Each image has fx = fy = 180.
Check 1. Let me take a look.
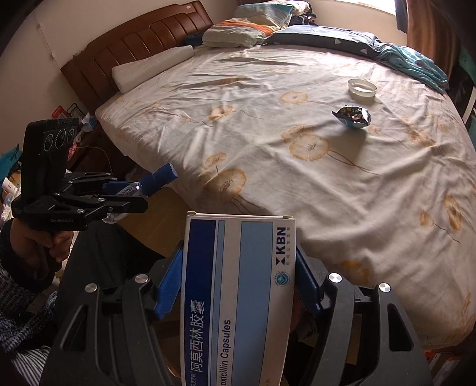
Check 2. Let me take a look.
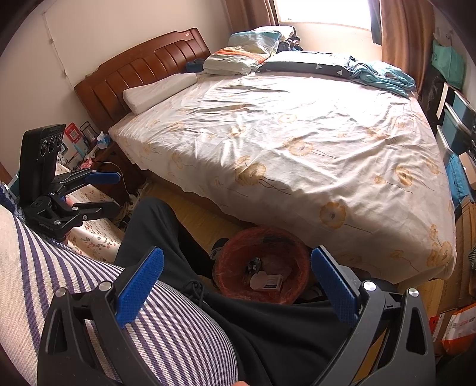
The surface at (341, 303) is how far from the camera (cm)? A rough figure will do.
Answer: 7
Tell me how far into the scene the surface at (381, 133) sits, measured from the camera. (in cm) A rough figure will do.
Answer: 45
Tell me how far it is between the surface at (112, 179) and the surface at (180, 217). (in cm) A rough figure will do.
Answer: 97
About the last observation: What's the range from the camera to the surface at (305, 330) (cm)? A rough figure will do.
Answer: 23
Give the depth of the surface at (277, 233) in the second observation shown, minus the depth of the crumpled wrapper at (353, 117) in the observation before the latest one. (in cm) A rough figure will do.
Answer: 34
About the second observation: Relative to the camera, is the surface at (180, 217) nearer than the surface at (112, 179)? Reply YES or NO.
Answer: NO
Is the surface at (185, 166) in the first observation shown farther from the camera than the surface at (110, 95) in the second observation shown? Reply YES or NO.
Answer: NO
